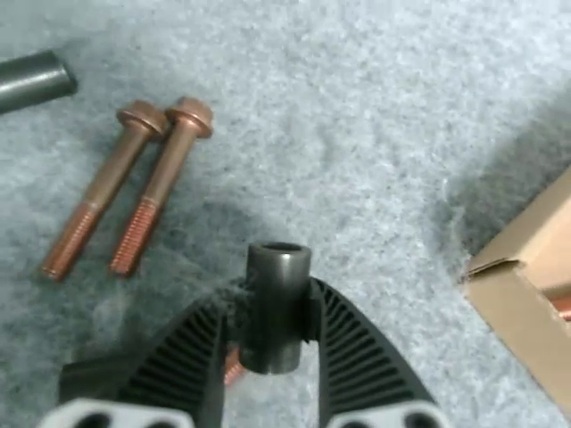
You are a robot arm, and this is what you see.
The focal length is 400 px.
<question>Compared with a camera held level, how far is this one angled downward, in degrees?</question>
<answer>68</answer>
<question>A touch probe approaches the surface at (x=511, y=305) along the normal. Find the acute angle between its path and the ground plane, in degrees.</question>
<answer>1</answer>
